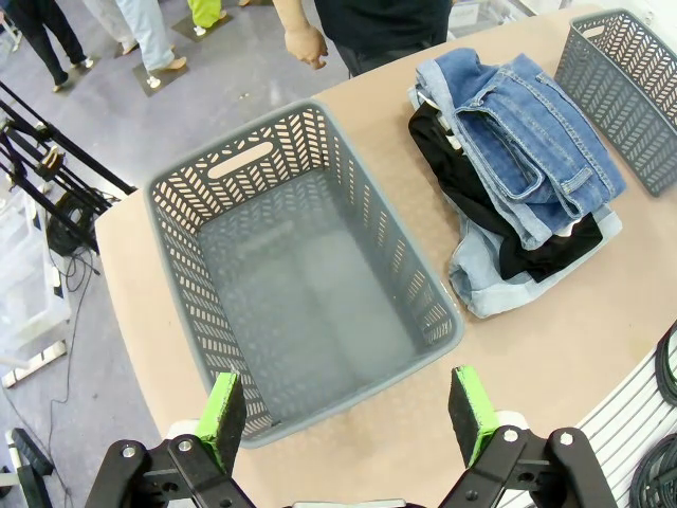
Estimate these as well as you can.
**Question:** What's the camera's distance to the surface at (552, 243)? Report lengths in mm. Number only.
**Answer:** 409

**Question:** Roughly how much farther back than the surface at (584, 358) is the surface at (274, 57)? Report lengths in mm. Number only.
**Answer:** 1441

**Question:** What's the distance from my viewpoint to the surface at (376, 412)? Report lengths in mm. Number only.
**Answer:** 405

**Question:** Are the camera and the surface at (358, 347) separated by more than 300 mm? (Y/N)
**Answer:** Y.

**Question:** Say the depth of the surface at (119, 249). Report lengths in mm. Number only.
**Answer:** 508

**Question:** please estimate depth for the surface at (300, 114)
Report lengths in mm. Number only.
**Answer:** 415

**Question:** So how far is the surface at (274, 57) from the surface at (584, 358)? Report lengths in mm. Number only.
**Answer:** 1972

